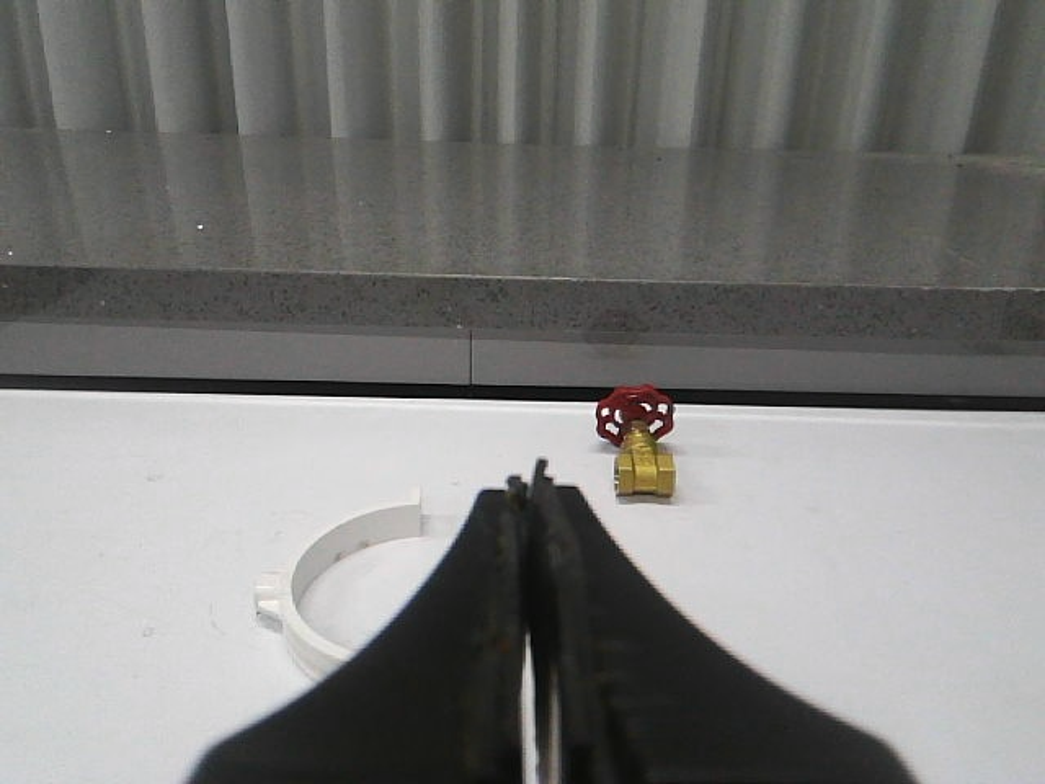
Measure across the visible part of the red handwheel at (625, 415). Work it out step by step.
Real size ≈ 5.0 cm
Endpoints: (597, 419), (673, 410)
Size in the image = √((673 - 597)² + (419 - 410)²) = 77 px
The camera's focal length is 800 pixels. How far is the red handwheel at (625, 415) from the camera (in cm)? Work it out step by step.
Distance = focal length × real size / size in the image = 800 × 5.0 / 77 = 51.9 cm
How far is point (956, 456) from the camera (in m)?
0.538
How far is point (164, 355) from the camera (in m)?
0.606
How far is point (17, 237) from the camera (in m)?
0.635
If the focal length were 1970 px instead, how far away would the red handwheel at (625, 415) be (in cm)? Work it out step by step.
Distance = focal length × real size / size in the image = 1970 × 5.0 / 77 = 127.9 cm
